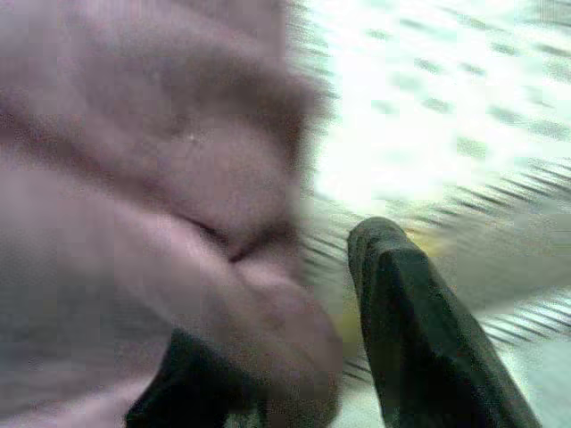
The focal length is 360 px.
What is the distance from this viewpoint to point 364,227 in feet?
0.346

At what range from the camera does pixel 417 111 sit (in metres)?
0.115

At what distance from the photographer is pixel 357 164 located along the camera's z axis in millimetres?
108

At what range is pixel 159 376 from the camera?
0.220 feet

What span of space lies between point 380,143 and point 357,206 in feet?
0.071

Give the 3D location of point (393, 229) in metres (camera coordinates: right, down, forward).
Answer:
(0.032, 0.005, 0.108)

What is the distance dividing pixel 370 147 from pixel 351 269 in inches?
1.48

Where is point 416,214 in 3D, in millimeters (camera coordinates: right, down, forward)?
(40, 1, 111)

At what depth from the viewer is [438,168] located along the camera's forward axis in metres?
0.113

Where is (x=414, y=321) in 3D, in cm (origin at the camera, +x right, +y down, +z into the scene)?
(2.2, 1.9, 6.1)

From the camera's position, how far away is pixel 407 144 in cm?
11.3

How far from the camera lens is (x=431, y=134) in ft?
0.375

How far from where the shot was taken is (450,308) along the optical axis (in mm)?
65

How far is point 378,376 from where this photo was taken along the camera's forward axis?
3.11 inches
